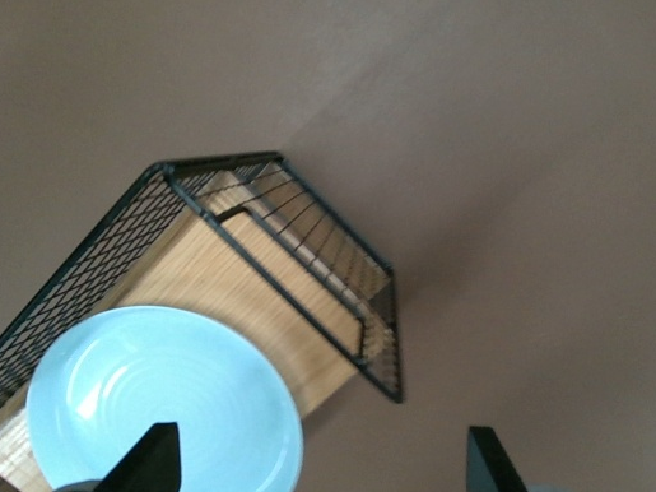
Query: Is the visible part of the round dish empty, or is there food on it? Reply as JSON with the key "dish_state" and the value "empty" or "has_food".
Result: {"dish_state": "empty"}
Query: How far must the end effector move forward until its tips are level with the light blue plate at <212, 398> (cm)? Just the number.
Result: 15.2
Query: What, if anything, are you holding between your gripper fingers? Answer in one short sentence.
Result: I'm not holding anything between my fingers.
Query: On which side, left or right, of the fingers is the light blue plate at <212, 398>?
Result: left
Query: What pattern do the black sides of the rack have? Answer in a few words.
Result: A wire grid or mesh
